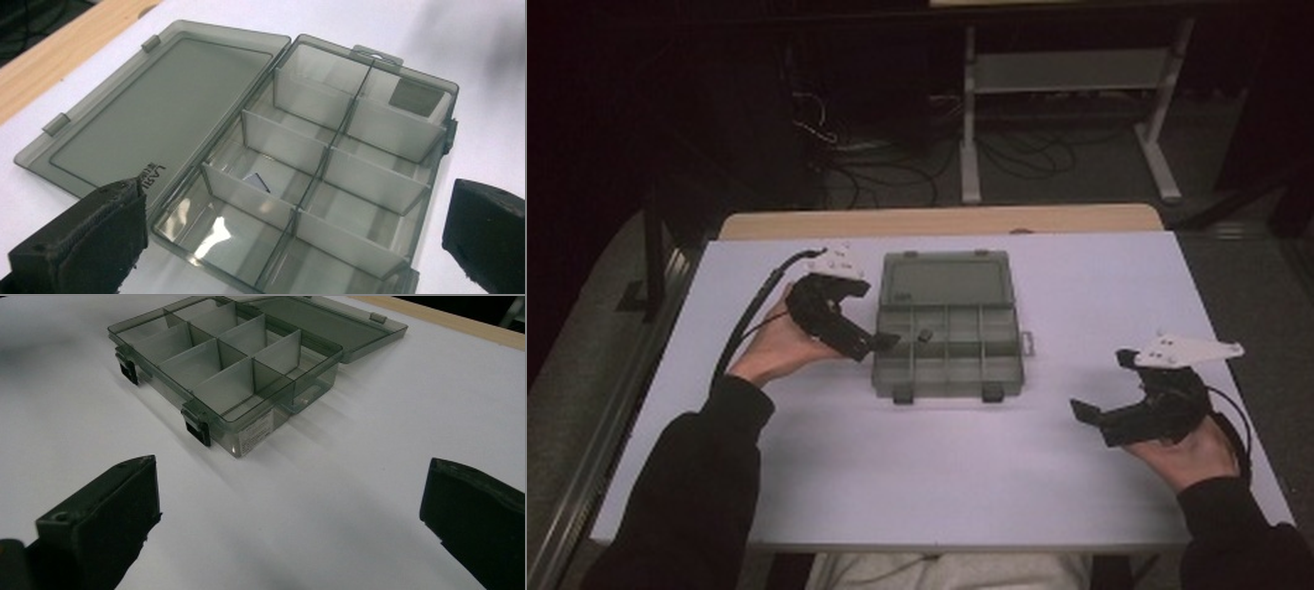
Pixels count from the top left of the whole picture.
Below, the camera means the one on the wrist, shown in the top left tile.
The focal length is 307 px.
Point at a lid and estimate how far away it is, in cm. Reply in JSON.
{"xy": [158, 120], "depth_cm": 25.6}
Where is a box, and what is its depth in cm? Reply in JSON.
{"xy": [390, 232], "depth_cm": 20.6}
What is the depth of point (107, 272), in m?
0.068
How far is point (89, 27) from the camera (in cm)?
36.0
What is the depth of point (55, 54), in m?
0.333
